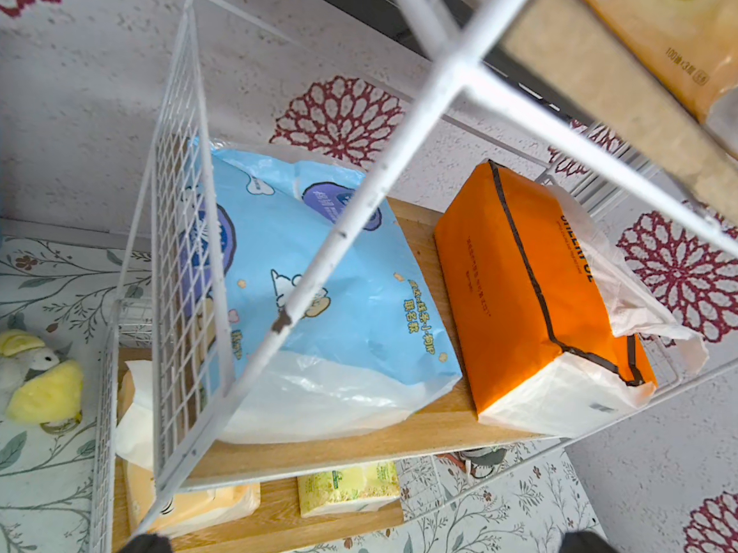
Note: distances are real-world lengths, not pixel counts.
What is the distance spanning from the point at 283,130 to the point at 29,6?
8.74 inches

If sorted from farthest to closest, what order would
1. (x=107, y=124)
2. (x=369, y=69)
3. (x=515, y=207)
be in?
(x=369, y=69), (x=107, y=124), (x=515, y=207)

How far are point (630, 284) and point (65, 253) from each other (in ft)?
1.667

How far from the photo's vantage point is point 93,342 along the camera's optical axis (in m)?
0.410

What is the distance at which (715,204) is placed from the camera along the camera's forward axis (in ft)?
0.338

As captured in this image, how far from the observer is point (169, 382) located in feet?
0.585

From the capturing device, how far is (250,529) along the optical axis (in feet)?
1.212

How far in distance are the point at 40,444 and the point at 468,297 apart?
0.353 meters

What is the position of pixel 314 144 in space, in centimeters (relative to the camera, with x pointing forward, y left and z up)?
(52.0, 6.5, 14.3)

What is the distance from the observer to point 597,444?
0.722m

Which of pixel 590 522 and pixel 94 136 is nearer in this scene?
pixel 94 136

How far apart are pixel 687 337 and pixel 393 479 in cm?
28.6

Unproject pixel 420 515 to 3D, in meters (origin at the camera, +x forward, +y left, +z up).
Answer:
(0.487, -0.060, -0.267)

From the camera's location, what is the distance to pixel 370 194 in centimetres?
6.8

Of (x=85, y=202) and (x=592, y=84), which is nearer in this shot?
(x=592, y=84)

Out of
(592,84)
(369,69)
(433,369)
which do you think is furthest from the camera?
(369,69)

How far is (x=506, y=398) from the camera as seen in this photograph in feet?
0.775

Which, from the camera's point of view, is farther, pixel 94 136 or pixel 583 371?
pixel 94 136

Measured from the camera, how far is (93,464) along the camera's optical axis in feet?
1.149

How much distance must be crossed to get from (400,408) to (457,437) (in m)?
0.076

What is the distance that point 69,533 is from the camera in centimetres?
31.6

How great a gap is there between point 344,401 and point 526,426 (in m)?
0.154

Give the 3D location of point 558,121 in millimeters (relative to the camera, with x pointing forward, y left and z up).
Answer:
(67, -29, 22)
